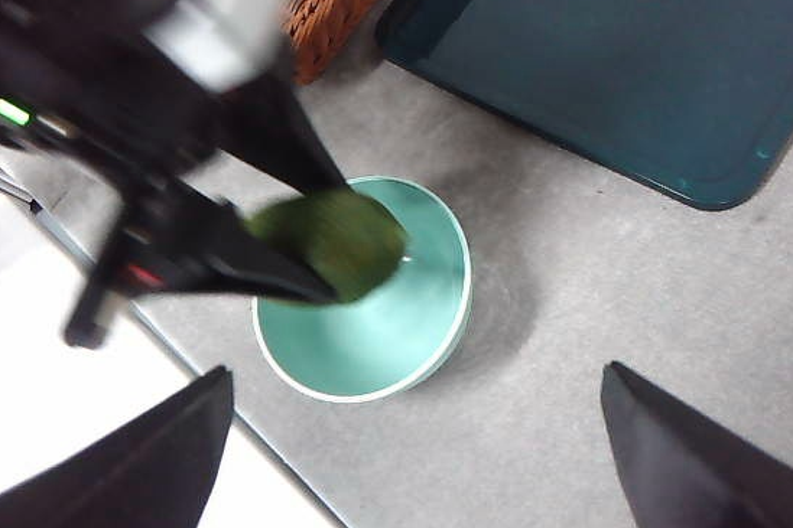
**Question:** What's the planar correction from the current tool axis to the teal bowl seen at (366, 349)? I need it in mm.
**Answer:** 29 mm to the left / 124 mm down.

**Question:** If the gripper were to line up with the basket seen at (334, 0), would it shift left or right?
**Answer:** Left.

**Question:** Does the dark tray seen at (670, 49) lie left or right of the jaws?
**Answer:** Right.

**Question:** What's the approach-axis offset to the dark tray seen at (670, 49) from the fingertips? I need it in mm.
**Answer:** 287 mm.

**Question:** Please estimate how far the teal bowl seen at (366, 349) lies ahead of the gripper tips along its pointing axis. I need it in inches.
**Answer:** 8.4 in.

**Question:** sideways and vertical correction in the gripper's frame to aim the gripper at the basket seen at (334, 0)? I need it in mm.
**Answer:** 52 mm to the left / 58 mm up.

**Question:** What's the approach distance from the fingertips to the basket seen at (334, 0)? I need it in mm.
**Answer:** 324 mm.

